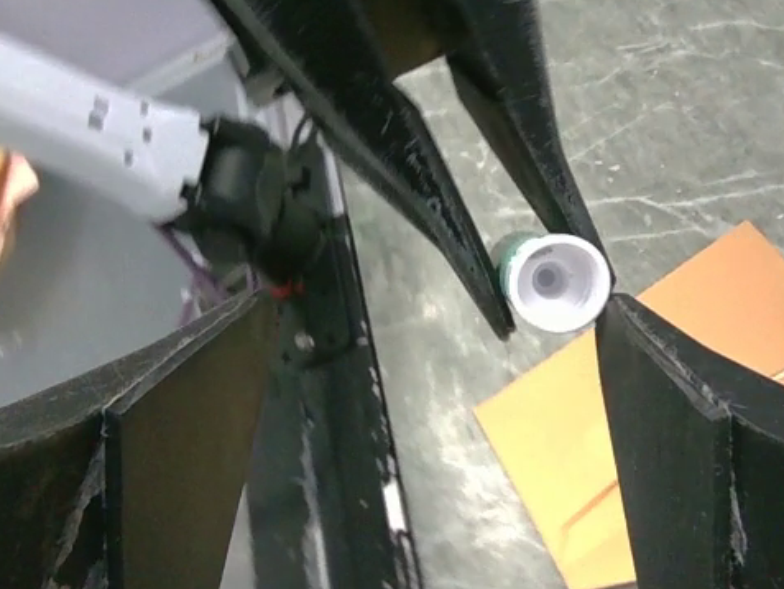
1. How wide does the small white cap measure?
2.1 cm
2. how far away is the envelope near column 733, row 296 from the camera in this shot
44.4 cm
